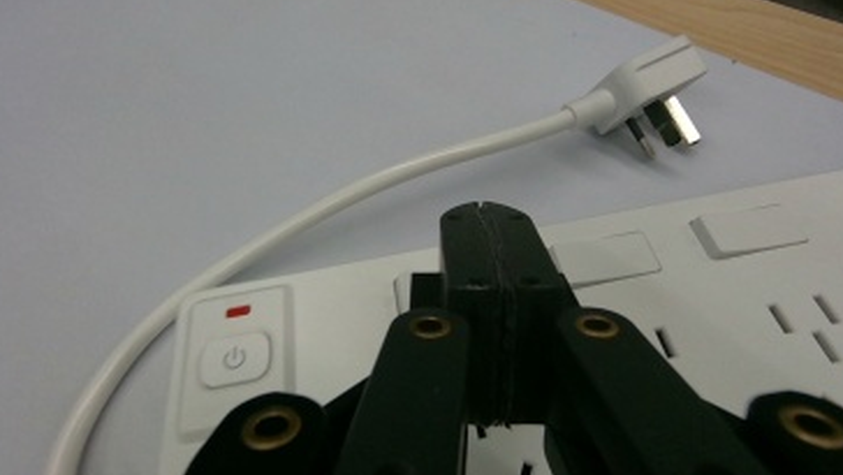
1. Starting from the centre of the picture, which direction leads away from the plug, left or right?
left
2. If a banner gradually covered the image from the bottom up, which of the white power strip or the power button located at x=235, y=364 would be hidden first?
the power button
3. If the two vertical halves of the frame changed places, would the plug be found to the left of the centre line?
yes
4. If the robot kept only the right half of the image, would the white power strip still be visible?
yes
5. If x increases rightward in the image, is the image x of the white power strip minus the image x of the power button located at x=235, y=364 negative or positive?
positive
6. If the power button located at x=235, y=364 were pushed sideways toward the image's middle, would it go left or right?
right
